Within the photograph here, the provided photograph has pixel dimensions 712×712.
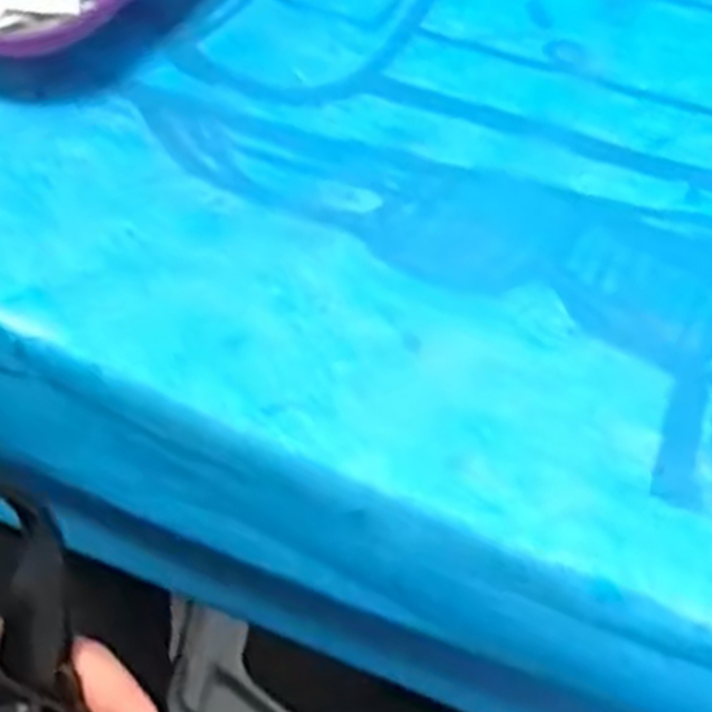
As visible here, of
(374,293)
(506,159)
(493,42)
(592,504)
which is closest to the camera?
(592,504)

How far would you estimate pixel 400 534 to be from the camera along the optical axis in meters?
0.423

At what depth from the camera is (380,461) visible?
1.380 feet

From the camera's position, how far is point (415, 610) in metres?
0.445

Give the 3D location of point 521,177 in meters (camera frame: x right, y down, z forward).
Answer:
(0.073, -0.079, 0.529)

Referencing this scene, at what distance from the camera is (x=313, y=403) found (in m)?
0.435

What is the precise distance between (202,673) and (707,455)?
0.676 metres

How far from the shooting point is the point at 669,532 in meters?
0.418

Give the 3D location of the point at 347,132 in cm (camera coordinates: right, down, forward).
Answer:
(-0.4, -10.2, 54.1)

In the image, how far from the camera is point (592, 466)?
431mm

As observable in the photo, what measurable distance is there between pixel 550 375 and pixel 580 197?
0.106 meters

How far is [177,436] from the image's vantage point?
0.441 m

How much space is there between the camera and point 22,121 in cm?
51.8

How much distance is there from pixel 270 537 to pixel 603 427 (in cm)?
13.2

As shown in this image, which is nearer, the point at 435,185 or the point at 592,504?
the point at 592,504

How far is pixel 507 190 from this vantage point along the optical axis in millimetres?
523

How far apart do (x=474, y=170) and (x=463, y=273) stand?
0.209 feet

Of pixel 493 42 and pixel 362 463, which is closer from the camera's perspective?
pixel 362 463

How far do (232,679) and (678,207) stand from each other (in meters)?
0.644

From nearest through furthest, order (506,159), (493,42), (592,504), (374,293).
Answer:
1. (592,504)
2. (374,293)
3. (506,159)
4. (493,42)

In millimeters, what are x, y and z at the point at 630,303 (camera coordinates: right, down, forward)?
(111, -22, 488)

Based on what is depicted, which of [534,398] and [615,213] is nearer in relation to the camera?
[534,398]

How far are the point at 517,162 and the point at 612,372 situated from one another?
12.2 centimetres
